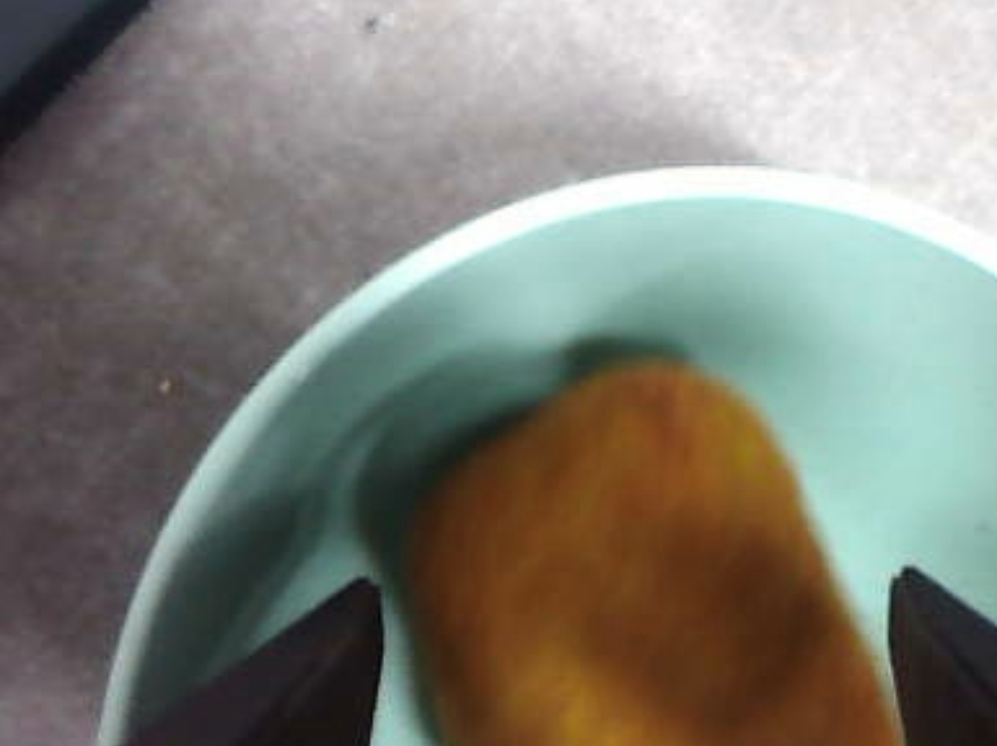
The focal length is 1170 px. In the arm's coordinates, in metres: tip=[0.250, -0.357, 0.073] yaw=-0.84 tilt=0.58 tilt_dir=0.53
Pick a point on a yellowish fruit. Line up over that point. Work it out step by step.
Yellowish fruit: at (648, 664)
Spot straight below the gripper: (645, 607)
Error right in the image ≈ 0.000 m
Error up in the image ≈ -0.006 m
Image right, in the arm's axes = (cos(yaw), sin(yaw)) = (cos(-0.84), sin(-0.84)) = (0.667, -0.745)
Image up, in the arm's axes = (-sin(yaw), cos(yaw)) = (0.745, 0.667)
Move = error right · image right + error up · image up = 0.000 · (0.667, -0.745) + (-0.006) · (0.745, 0.667) = (-0.004, -0.004) m
New position = tip + move = (0.250, -0.357) + (-0.004, -0.004) = (0.246, -0.361) m
Length of the move = √((-0.004)² + (-0.004)²) = 0.006 m
Lined up before the move (within 0.02 m)? 0.006 < 0.02, so yes
